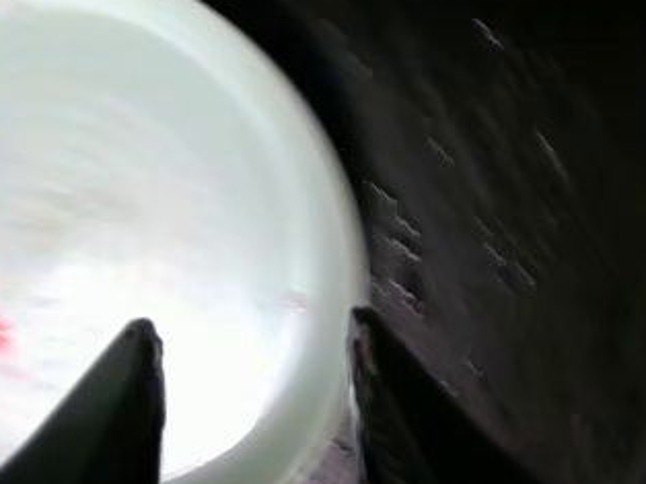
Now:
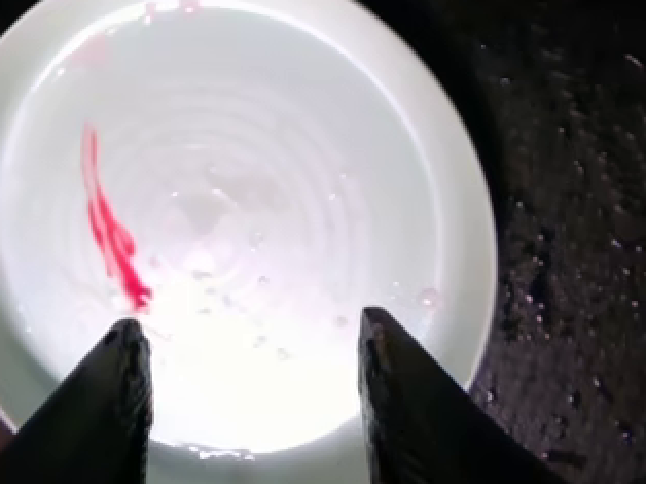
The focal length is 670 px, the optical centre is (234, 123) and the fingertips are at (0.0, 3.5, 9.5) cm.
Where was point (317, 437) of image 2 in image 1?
[219, 456]
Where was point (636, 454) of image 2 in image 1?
[512, 431]
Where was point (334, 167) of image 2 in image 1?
[187, 172]
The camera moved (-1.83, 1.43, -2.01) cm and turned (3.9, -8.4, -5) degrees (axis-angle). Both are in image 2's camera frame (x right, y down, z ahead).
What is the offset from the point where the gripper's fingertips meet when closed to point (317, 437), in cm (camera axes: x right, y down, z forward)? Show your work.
In image 1: (219, 456)
Lens distortion: small
Corrected for the turn = (219, 456) rotated by (-3.9, 8.4, 5) degrees = (286, 518)
Parallax in y = 518 - 437 = 81 px
Pixels from centre = 518 - 123 = 395 px
Depth = (focal length · move down - pixels from centre · move ahead) / parallax = (670 · 1.43 - 395 · (-2.01)) / 81 = (958.1 - (-793.95)) / 81 = 1752.05 / 81 = 21.6 cm
Right of the camera = (x - centre x) · depth / focal length = (317 - 234) · 21.6 / 670 = 2.7 cm
Down from the camera = (y - centre y) · depth / focal length = (437 - 123) · 21.6 / 670 = 10.1 cm
From the fingertips = (right, down, depth) - fingertips = (2.7, 10.1, 21.6) - (0.0, 3.5, 9.5) = (2.7, 6.6, 12.1) cm
If I closed now, would that point be between the fingertips? no
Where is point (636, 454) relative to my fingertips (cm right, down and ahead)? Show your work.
In image 1: (512, 431)
Lens distortion: small
Corrected for the turn = (512, 431) rotated by (-3.9, 8.4, 5) degrees = (615, 545)
Parallax in y = 545 - 454 = 91 px
Pixels from centre = 545 - 123 = 422 px
Depth = (focal length · move down - pixels from centre · move ahead) / parallax = (670 · 1.43 - 422 · (-2.01)) / 91 = (958.1 - (-848.22)) / 91 = 1806.32 / 91 = 19.8 cm
Right of the camera ≈ 12.0 cm
Down from the camera ≈ 9.9 cm
From the fingertips = (right, down, depth) - fingertips = (12.0, 9.9, 19.8) - (0.0, 3.5, 9.5) = (12.0, 6.4, 10.3) cm
If I closed now, would that point be between the fingertips? no
